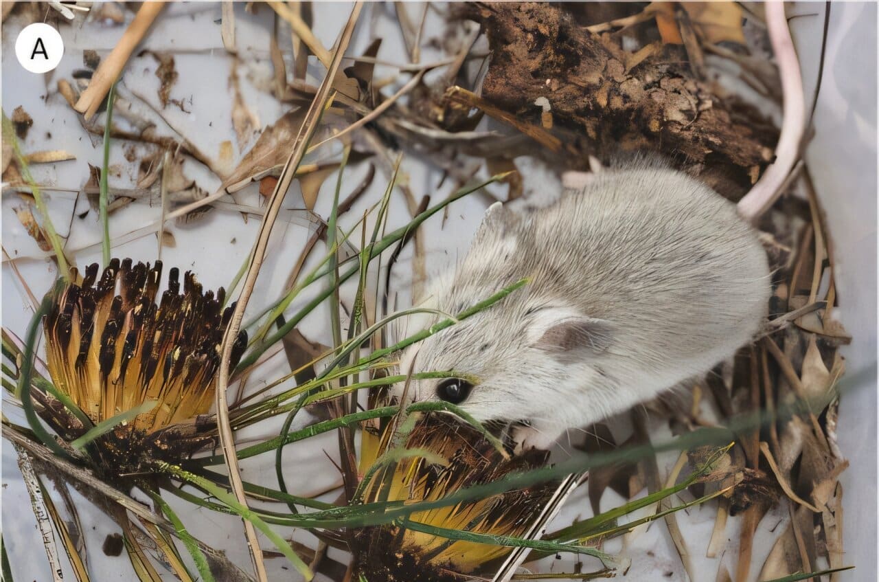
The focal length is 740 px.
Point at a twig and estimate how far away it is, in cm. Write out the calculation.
Pixel: (374, 110)
Edge pixels: (310, 151), (426, 69)
Span in pixels = sqrt((426 - 310)^2 + (151 - 69)^2) = 142 px
True span: about 2.8 cm
Depth = focal length * true span / span in pixels = 740 * 2.8 / 142 = 14.6 cm
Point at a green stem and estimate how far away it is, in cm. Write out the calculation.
Pixel: (104, 178)
Edge pixels: (104, 266), (115, 82)
Span in pixels = sqrt((115 - 104)^2 + (266 - 82)^2) = 184 px
True span: about 3.6 cm
Depth = focal length * true span / span in pixels = 740 * 3.6 / 184 = 14.5 cm
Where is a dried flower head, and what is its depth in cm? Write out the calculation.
Pixel: (137, 353)
Edge pixels: (117, 260), (157, 455)
Span in pixels = sqrt((157 - 117)^2 + (455 - 260)^2) = 199 px
True span: about 3.7 cm
Depth = focal length * true span / span in pixels = 740 * 3.7 / 199 = 13.8 cm
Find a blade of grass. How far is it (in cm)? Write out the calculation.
Pixel: (354, 268)
Edge pixels: (235, 368), (505, 173)
Span in pixels = sqrt((505 - 235)^2 + (368 - 173)^2) = 333 px
True span: about 6.3 cm
Depth = focal length * true span / span in pixels = 740 * 6.3 / 333 = 14.0 cm
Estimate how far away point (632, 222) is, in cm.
14.1
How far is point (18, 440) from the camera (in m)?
0.141
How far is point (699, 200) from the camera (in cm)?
14.1
